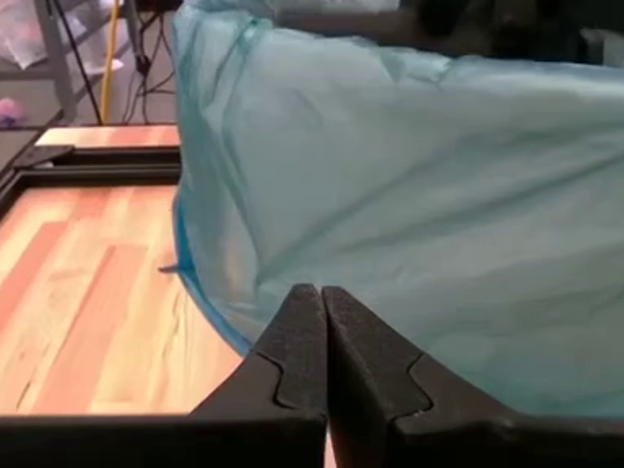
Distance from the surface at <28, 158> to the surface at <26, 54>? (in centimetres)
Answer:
197.3
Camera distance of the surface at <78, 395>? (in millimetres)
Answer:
386
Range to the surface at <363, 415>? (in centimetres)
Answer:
7.3
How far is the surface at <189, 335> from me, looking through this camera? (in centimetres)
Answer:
43.9
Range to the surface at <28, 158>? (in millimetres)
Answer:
660
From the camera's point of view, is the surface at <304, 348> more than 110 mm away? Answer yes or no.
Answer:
No.
